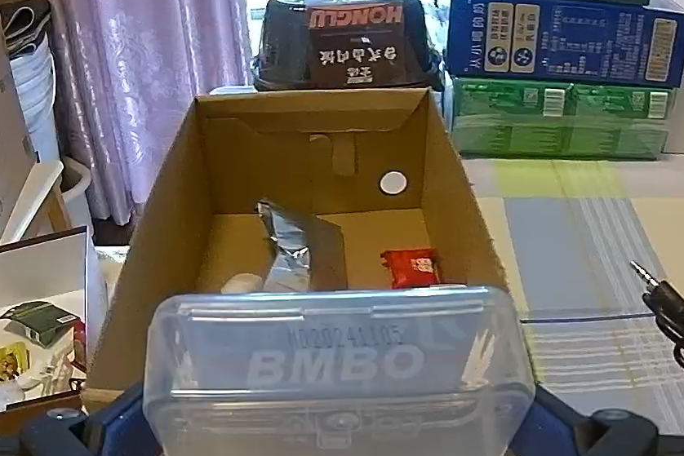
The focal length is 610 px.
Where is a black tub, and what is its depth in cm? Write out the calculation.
Position in the image: (348, 38)
Edges: (259, 39), (428, 35)
Apparent span = sqrt((428 - 259)**2 + (39 - 35)**2) = 169 px
True span ~ 18.0 cm
Distance from the camera = focal length * true span / apparent span = 610 * 18.0 / 169 = 65.0 cm
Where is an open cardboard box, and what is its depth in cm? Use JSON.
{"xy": [164, 205], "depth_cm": 42.0}
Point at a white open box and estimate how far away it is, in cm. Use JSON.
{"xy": [5, 336], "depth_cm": 81.3}
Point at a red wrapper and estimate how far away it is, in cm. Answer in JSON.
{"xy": [415, 268], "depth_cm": 49.4}
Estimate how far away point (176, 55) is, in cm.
163.7
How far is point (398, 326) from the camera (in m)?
0.12
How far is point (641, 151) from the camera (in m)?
0.65
